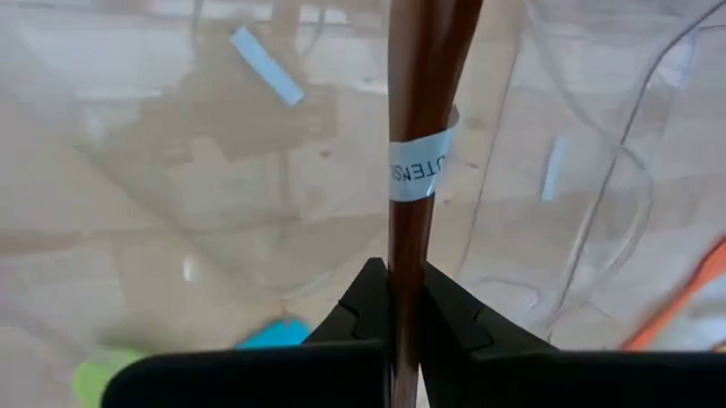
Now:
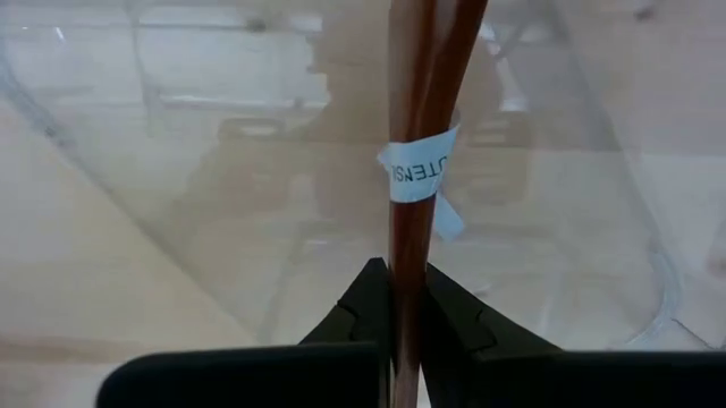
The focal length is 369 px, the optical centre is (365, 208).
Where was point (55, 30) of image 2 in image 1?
out of view
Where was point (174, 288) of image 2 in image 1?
[66, 169]
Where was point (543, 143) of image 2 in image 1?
[347, 33]
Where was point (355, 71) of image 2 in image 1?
out of view
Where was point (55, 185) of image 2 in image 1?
out of view
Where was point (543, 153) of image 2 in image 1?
[349, 40]
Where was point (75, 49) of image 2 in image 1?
out of view
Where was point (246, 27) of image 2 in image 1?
out of view
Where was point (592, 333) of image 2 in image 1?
hidden
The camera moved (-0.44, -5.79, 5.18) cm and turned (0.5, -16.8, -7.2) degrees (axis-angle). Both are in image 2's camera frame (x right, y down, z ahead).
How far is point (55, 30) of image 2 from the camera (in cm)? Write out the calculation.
In image 1: out of view, so can't triangulate
Estimated depth ≈ 10.1 cm
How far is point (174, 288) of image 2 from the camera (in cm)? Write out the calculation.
In image 1: (66, 169)
Lens distortion: small
Without the rotation = (66, 169) rotated by (-0.5, 16.8, 7.2) degrees = (220, 153)
Shift in y = 153 - 288 = -135 px
Pixels from centre = 153 - 208 = -55 px
Depth = (focal length · move down - pixels from centre · move ahead) / shift = (369 · (-5.79) - (-55) · 5.18) / (-135) = (-2136.51 - (-284.9)) / (-135) = -1851.61 / (-135) = 13.7 cm
